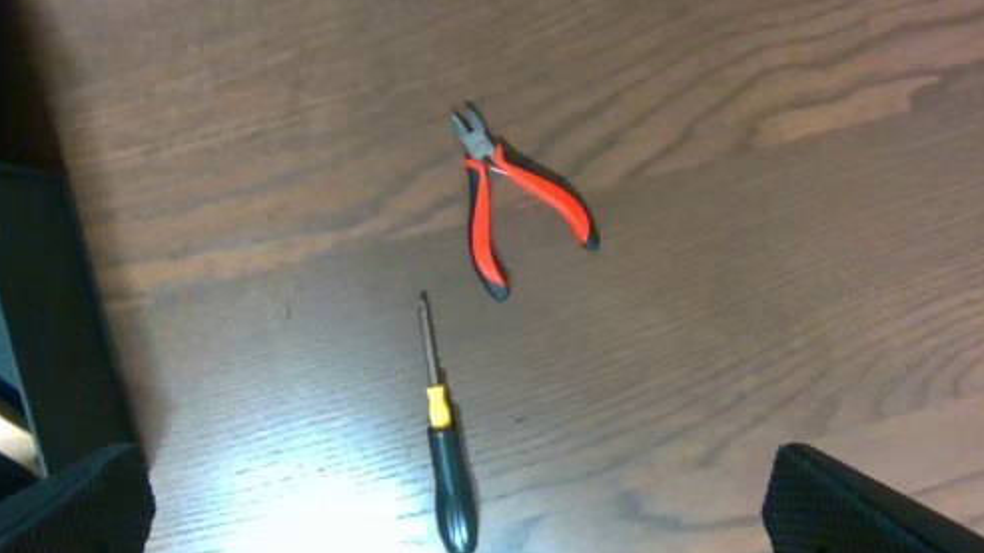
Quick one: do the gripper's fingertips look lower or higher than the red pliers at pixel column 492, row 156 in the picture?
lower
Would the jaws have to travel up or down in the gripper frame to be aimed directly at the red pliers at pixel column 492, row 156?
down
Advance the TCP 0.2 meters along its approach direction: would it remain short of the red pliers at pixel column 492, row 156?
yes
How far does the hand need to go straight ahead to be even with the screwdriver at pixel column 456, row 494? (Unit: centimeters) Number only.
20.9
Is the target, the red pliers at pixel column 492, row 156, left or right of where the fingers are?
right
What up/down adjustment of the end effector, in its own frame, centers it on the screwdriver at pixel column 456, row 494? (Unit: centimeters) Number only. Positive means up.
-20.3
